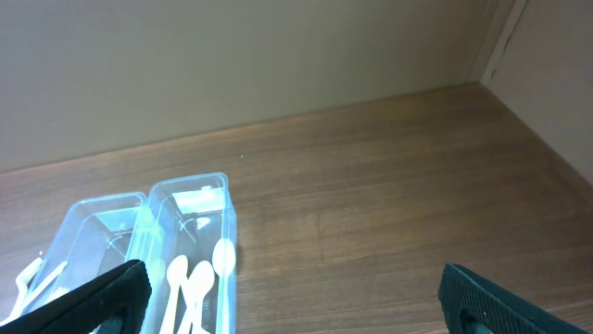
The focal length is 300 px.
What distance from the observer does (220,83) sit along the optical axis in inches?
25.14

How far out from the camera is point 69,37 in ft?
1.71

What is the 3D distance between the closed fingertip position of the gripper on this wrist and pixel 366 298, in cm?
39.4

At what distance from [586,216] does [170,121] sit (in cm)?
81.0

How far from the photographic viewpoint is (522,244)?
0.47m

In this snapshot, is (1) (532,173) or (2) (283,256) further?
(1) (532,173)

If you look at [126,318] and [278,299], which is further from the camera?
[278,299]

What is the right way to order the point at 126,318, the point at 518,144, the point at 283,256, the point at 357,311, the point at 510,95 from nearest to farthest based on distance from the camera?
the point at 126,318 → the point at 357,311 → the point at 283,256 → the point at 518,144 → the point at 510,95

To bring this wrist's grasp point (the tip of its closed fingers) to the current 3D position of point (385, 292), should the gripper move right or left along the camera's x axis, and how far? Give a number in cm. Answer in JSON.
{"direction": "right", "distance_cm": 13.6}

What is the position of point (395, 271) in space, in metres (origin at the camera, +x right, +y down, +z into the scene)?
(0.156, 0.162, 0.460)

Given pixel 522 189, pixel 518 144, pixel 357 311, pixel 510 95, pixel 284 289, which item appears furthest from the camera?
pixel 510 95

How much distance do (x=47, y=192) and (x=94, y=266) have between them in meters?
0.27

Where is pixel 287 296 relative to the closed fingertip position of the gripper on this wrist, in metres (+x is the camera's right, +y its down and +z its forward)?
(-0.009, 0.162, 0.358)

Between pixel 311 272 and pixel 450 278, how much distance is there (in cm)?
40.8

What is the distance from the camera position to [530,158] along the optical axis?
576 mm

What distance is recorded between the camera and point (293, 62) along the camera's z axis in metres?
0.63

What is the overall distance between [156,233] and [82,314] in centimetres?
48.2

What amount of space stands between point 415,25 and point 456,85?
22.5 centimetres

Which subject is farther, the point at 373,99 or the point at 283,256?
the point at 373,99

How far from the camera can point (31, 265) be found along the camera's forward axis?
534 mm

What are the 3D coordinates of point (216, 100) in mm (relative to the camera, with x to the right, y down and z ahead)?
(-173, -146, 671)

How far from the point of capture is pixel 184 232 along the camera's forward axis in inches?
21.61

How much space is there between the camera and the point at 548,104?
58.1 cm

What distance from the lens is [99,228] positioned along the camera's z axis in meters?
0.53

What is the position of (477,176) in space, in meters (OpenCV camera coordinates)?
(0.345, 0.020, 0.560)

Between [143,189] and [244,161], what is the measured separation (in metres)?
0.22

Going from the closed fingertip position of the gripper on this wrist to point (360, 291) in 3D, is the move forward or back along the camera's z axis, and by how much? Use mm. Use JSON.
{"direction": "forward", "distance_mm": 351}
